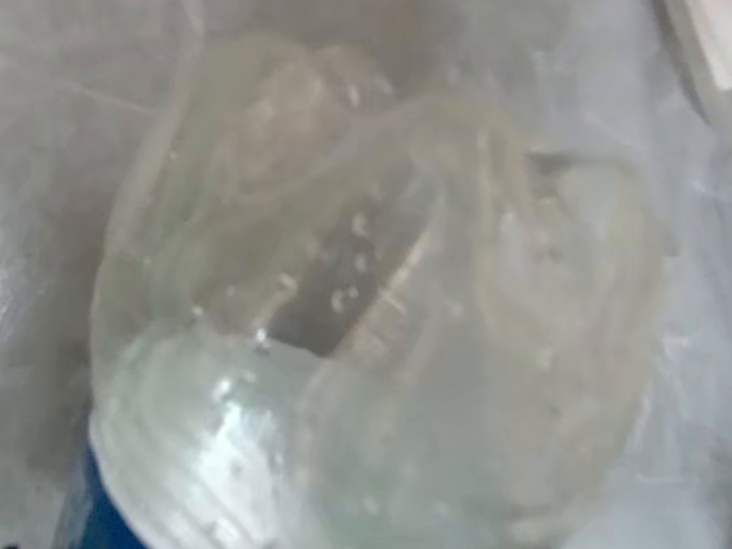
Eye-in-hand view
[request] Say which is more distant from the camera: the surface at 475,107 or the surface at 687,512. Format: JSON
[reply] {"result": "surface at 687,512"}
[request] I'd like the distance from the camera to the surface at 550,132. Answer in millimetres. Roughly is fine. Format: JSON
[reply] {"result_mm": 128}
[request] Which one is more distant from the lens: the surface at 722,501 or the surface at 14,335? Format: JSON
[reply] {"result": "surface at 722,501"}
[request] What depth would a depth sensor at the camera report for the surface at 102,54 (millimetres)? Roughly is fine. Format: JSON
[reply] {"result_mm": 105}
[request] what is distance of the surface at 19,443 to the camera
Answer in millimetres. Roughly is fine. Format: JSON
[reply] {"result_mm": 117}
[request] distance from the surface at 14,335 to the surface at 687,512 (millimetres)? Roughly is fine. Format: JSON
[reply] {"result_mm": 132}
